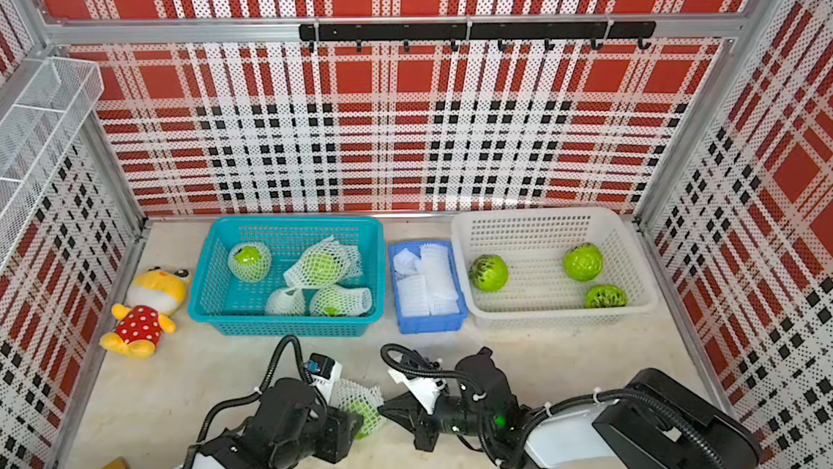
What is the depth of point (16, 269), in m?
0.864
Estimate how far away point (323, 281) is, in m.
0.994
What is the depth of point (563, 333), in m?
1.040
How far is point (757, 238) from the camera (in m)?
0.917
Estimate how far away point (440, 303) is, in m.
1.034
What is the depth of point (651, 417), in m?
0.546
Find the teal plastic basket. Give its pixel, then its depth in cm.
(295, 275), 100.0 cm
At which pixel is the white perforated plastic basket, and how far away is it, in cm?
(550, 292), 109.8 cm
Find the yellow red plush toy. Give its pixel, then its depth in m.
(159, 292), 1.014 m
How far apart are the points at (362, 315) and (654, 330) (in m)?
0.579
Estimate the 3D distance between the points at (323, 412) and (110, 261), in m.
0.682
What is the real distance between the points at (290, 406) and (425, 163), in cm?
70.5
